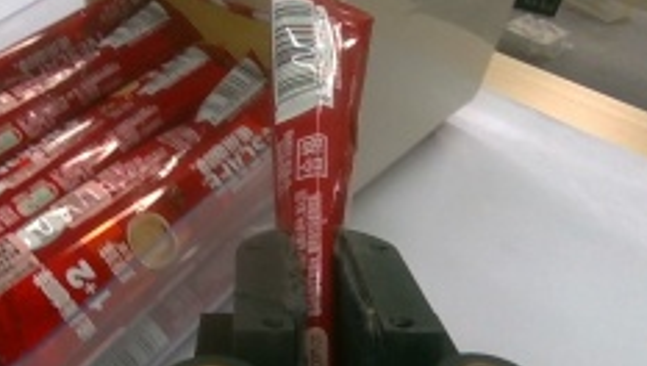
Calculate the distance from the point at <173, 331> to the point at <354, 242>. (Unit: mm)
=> 116 millimetres.
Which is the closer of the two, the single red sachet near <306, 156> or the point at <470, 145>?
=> The single red sachet near <306, 156>.
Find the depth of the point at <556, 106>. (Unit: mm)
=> 426 millimetres.
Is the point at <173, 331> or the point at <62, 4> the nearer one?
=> The point at <173, 331>.
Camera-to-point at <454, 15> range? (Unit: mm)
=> 249 millimetres.
